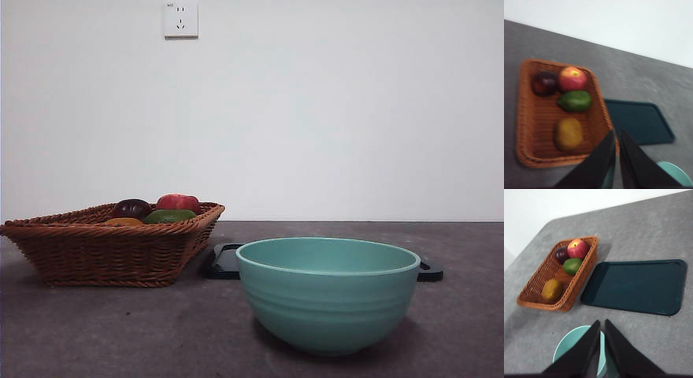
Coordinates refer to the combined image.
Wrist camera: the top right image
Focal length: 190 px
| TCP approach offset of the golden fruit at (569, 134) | 223 millimetres |
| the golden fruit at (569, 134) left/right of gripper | left |
